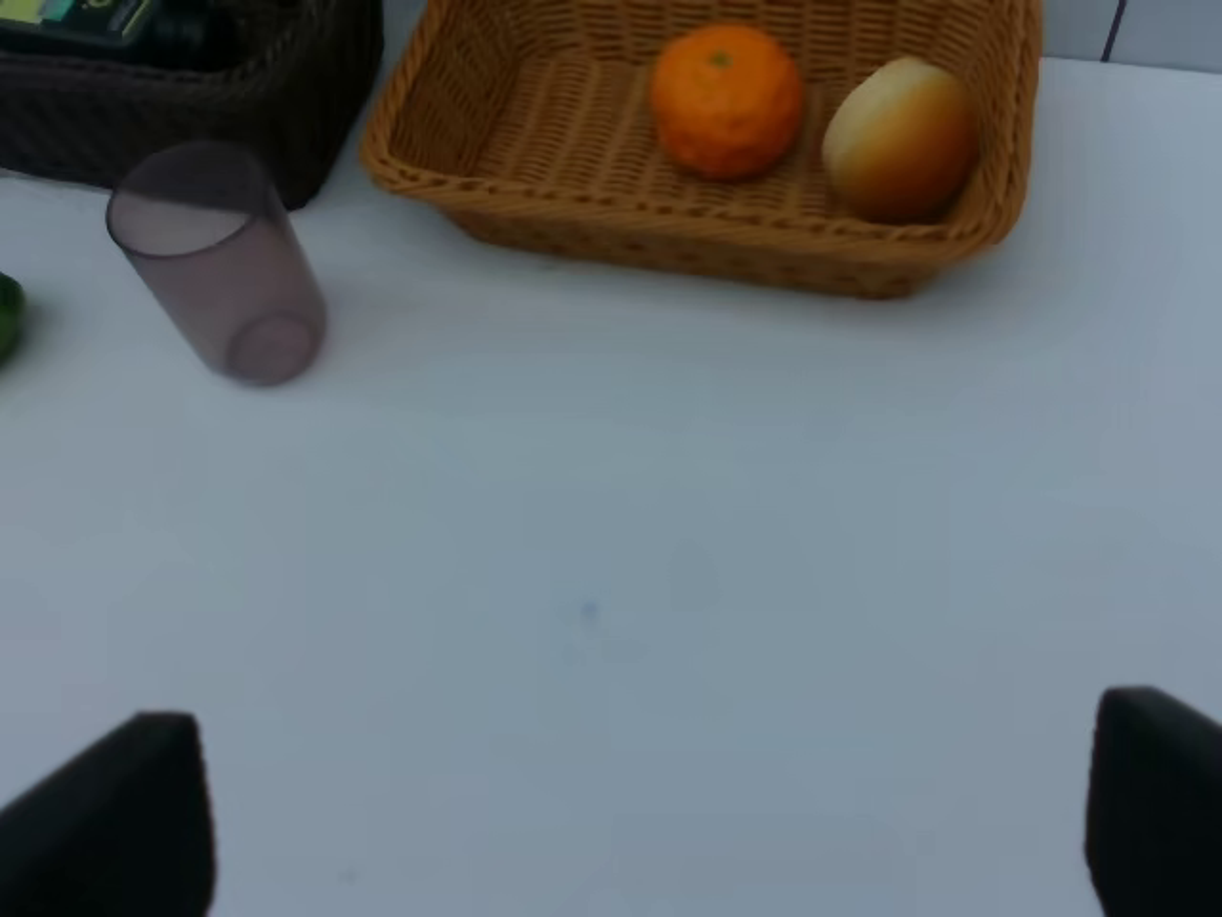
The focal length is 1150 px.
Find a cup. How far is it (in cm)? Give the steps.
Pixel: (214, 264)
Endpoints: (154, 155), (307, 369)
Apparent size = sqrt((307 - 154)^2 + (369 - 155)^2) = 263 px
True size: about 11.4 cm
Distance from the camera = focal length * true size / apparent size = 1150 * 11.4 / 263 = 49.8 cm
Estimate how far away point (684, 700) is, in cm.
44.6
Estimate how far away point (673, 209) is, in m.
0.503
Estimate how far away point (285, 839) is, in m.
0.429
